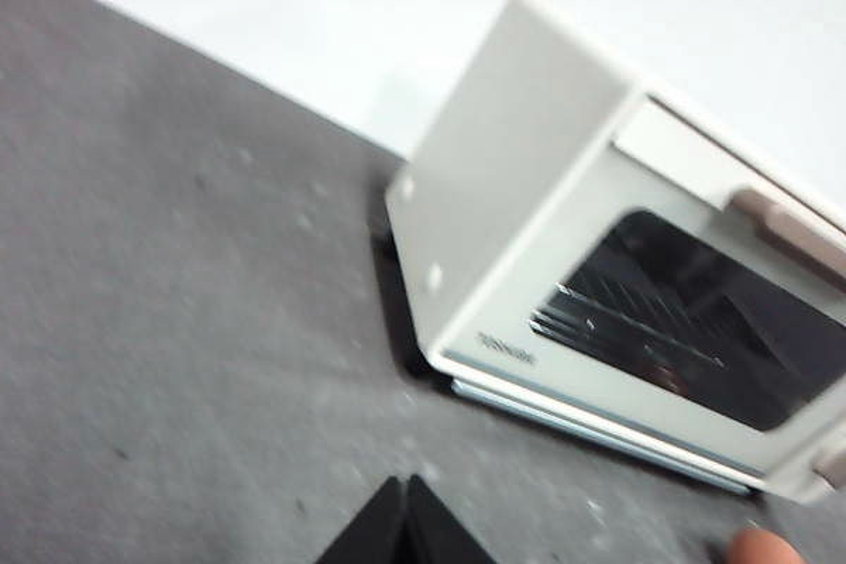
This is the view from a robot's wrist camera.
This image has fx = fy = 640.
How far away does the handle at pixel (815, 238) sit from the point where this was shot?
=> 12.1 inches.
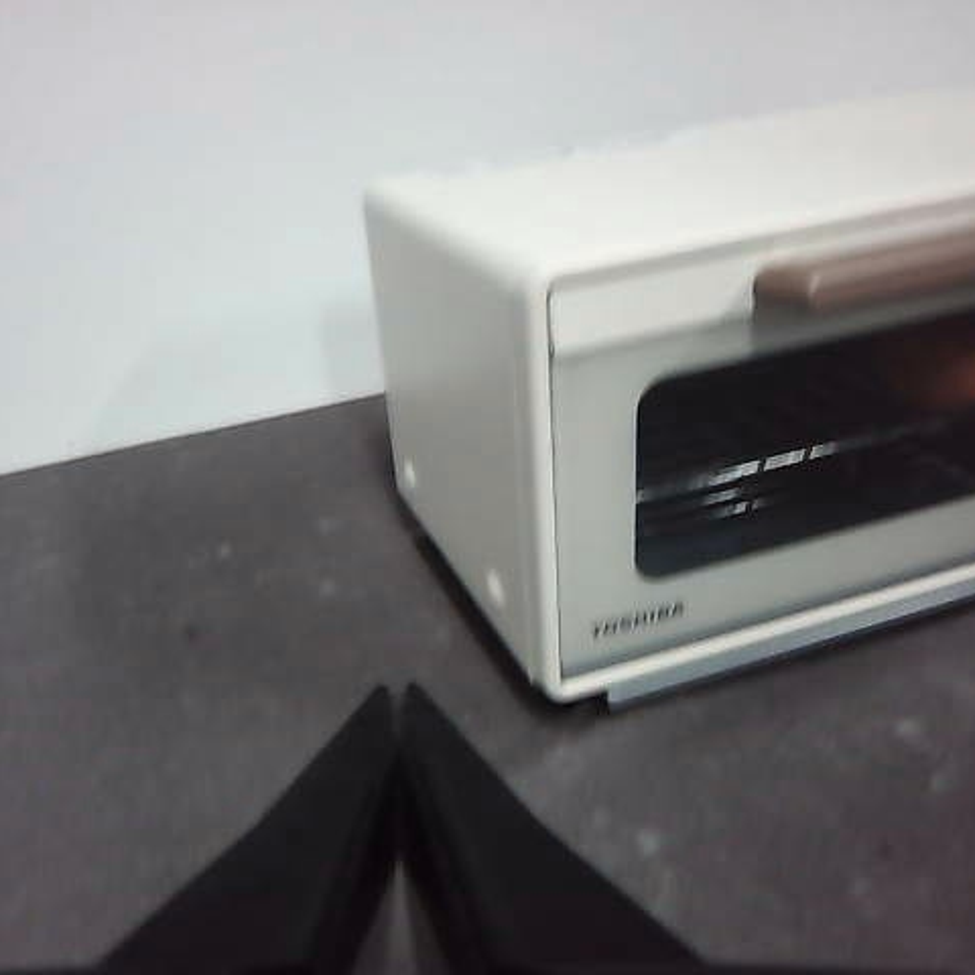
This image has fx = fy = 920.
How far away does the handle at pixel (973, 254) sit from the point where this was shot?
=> 11.8 inches.
